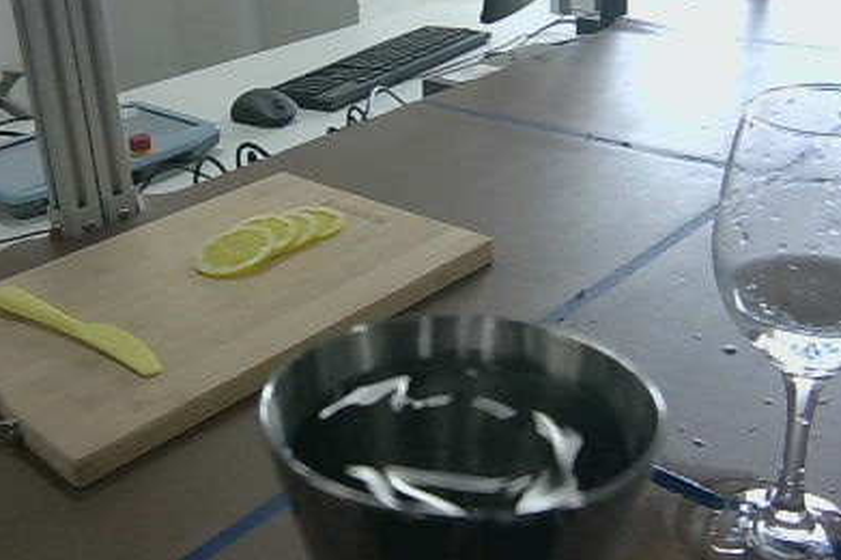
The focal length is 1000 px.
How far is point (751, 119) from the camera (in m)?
0.369
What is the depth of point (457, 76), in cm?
130.1
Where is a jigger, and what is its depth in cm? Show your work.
Position in the image: (457, 556)
Edges: (295, 516), (626, 516)
Apparent size = 626 - 295 = 331 px
Real size ≈ 6.4 cm
Depth = focal length × real size / apparent size = 1000 × 6.4 / 331 = 19.3 cm
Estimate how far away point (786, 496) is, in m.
0.430
